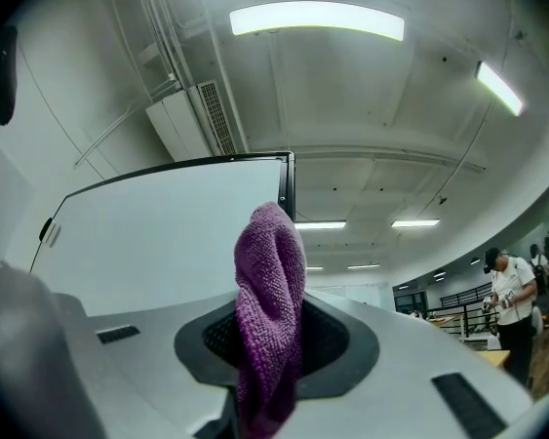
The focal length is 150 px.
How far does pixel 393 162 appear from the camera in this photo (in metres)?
1.98

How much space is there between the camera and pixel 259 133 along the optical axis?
1.84 meters

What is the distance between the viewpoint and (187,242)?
0.522 feet

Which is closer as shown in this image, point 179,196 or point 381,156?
point 179,196

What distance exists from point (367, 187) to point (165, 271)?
328.5 cm

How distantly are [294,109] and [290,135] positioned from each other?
0.35 meters

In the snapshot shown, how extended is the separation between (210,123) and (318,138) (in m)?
1.36

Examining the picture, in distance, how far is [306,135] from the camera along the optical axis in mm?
1791

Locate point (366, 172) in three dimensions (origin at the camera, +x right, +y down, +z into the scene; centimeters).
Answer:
(163.2, -84.7, 229.5)

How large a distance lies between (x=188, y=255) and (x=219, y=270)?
4.5 centimetres

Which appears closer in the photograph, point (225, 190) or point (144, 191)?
point (225, 190)

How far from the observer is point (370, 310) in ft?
0.20

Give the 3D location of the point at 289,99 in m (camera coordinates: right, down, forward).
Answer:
(0.160, -1.404, 1.443)

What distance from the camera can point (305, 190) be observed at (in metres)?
2.94

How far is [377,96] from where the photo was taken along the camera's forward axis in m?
1.19

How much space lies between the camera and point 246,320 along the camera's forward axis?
0.07 m

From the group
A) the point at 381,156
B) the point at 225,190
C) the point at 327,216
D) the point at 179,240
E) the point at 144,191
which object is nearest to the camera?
the point at 179,240

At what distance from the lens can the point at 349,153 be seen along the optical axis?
186.7 centimetres

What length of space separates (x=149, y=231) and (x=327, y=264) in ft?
18.41

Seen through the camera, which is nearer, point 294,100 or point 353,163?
point 294,100

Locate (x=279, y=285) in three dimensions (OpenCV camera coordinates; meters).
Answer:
(0.002, 0.035, 0.074)

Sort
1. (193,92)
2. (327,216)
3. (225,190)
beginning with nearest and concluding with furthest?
(225,190) → (193,92) → (327,216)

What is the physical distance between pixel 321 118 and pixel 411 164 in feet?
6.16
